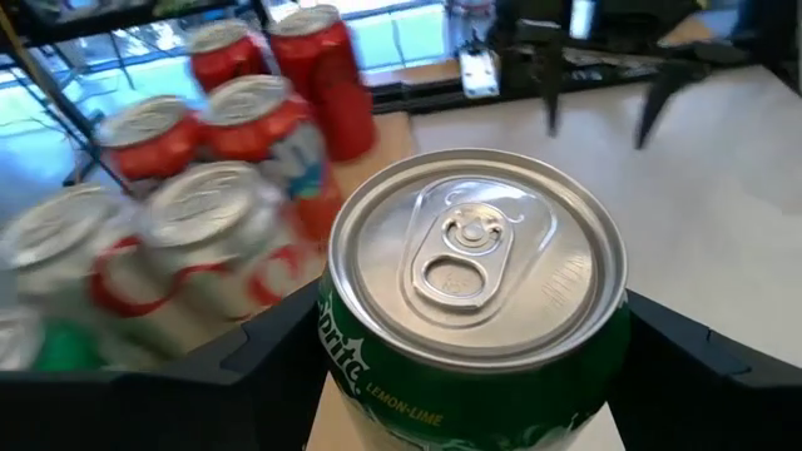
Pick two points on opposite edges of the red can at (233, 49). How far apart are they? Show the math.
True span ≈ 5.8 cm
Endpoints: (191, 64), (264, 40)
Span in pixels = √((264 - 191)² + (64 - 40)²) = 77 px
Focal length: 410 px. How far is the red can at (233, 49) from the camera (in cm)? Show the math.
Distance from the camera = focal length × true span / span in pixels = 410 × 5.8 / 77 = 30.9 cm
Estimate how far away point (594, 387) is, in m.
0.071
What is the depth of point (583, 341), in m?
0.066
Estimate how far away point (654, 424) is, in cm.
7.3
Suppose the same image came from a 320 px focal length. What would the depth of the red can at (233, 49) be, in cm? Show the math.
Distance from the camera = focal length × true span / span in pixels = 320 × 5.8 / 77 = 24.1 cm
